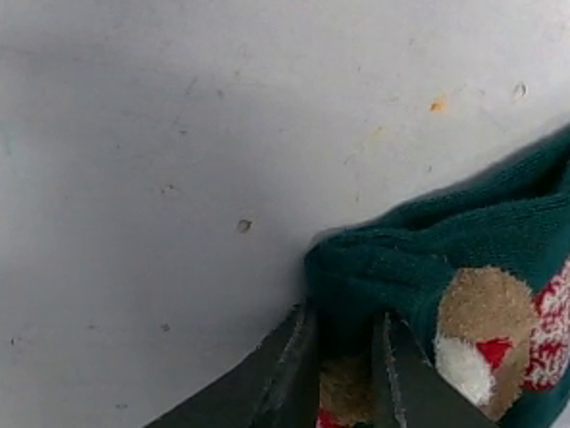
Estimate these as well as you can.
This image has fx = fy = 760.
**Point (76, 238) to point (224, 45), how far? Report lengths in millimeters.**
Roughly 38 millimeters in a straight line.

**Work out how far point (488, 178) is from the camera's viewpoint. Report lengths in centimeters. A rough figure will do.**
Approximately 16 centimeters.

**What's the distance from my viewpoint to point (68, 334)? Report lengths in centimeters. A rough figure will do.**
13 centimeters.

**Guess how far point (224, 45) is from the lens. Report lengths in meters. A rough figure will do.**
Point (224, 45) sits about 0.12 meters away.

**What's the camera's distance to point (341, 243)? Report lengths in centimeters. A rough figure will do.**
I'd say 14 centimeters.

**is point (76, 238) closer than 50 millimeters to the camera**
no

